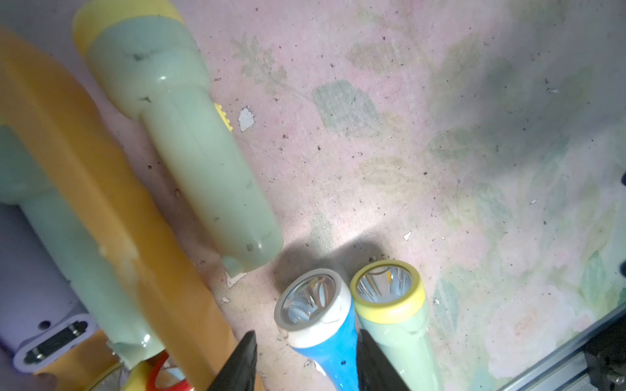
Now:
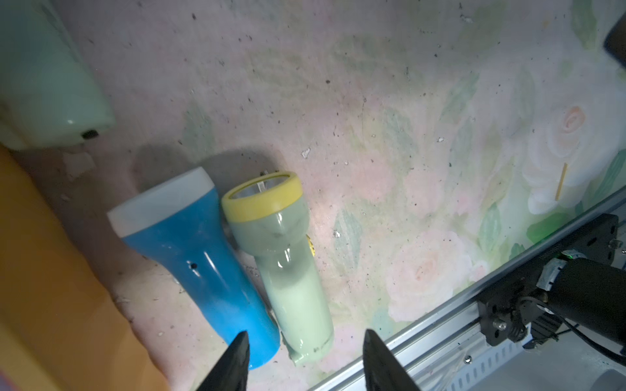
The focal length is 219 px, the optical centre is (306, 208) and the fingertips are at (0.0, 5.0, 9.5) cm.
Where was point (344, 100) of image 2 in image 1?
[440, 185]
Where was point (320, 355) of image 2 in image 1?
out of view
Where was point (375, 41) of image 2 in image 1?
[466, 131]
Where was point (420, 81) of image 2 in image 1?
[510, 155]
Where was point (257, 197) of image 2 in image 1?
[398, 305]
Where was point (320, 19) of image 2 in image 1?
[418, 125]
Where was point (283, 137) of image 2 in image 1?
[388, 226]
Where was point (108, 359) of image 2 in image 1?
out of view
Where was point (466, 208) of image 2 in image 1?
[565, 260]
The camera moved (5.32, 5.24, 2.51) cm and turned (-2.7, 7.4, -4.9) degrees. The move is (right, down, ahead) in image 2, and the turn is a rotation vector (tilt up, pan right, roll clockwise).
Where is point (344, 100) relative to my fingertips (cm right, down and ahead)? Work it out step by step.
Match in image 1: (440, 185)
Lens distortion: small
With the camera's turn undone = (440, 185) rotated by (2.7, -7.4, 4.9) degrees = (406, 186)
Shift in y = 186 - 100 = 86 px
Pixels from centre = 186 - 208 = -22 px
Depth = (focal length × move down - pixels from centre × move ahead) / shift = (219 × 5.24 - (-22) × 2.51) / 86 = (1147.56 - (-55.22)) / 86 = 1202.78 / 86 = 14.0 cm
Right of the camera ≈ 2.4 cm
Down from the camera ≈ -6.6 cm
Offset = (right, down, depth) - fingertips = (2.4, -6.6, 14.0) - (0.0, 5.0, 9.5) = (2.4, -11.6, 4.5) cm
Would the fingertips close on that exact spot? no
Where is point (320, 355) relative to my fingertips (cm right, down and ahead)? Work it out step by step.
Match in image 1: out of view, so can't triangulate
Depth ≈ 15.0 cm
Right of the camera ≈ 1.0 cm
Down from the camera ≈ 9.4 cm
Offset = (right, down, depth) - fingertips = (1.0, 9.4, 15.0) - (0.0, 5.0, 9.5) = (1.0, 4.4, 5.5) cm
Would the fingertips close on that exact spot? no
